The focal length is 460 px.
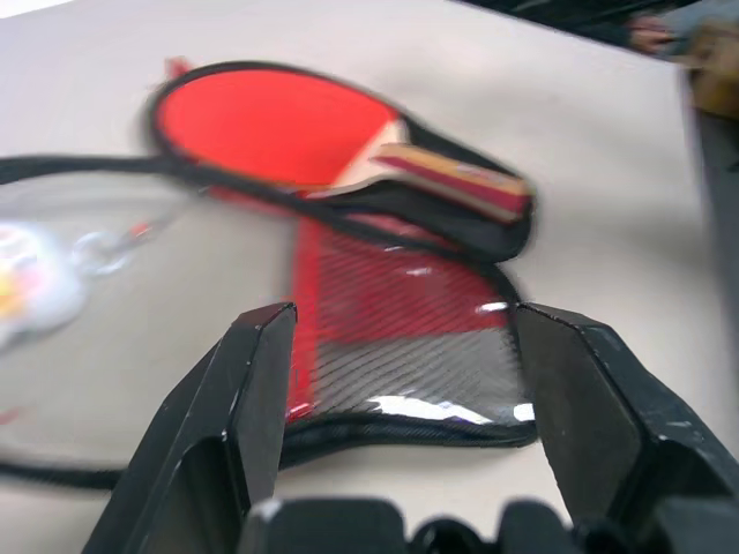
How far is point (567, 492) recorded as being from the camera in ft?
0.258

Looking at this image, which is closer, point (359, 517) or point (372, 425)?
point (359, 517)

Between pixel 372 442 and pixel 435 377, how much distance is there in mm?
43

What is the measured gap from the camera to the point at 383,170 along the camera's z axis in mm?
291

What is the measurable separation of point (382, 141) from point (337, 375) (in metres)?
0.191

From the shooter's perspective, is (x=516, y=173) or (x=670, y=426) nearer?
(x=670, y=426)

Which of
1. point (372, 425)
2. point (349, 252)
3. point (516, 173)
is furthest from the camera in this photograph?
point (516, 173)

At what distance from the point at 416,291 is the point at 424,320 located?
0.017 m

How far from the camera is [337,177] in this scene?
287 millimetres

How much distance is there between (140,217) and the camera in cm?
24.8

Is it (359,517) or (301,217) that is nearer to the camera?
(359,517)

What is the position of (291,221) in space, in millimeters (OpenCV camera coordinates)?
(-45, -35, 265)

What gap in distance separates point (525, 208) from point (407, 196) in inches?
3.07

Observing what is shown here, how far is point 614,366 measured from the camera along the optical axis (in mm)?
70

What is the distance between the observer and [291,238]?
0.257 meters

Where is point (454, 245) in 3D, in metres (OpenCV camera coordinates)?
(0.046, -0.020, 0.247)

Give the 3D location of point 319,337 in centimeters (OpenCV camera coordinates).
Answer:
(-2.2, 2.5, 20.5)

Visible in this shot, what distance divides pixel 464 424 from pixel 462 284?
3.13 inches

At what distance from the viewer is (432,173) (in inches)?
11.09

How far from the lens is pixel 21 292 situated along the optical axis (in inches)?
7.86

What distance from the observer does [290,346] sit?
10.2cm

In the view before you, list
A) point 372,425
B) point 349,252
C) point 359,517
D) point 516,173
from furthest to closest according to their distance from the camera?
point 516,173 → point 349,252 → point 372,425 → point 359,517

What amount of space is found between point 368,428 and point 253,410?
0.112 metres
